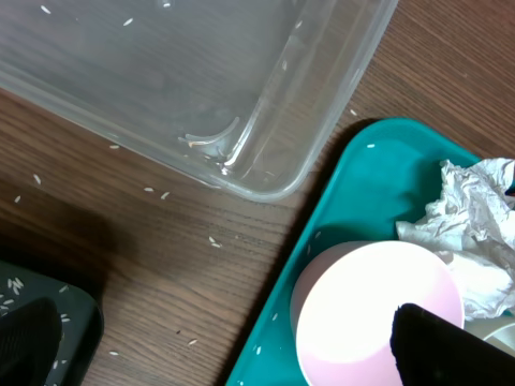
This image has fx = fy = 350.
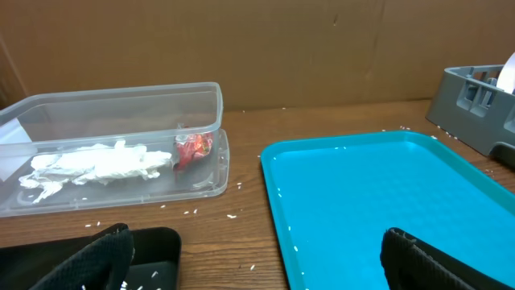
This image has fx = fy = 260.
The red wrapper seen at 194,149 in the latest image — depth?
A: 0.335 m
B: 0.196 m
A
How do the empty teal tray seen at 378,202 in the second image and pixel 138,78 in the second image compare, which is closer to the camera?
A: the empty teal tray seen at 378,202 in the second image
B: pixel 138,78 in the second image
A
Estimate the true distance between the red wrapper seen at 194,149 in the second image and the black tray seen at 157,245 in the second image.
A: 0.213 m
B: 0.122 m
B
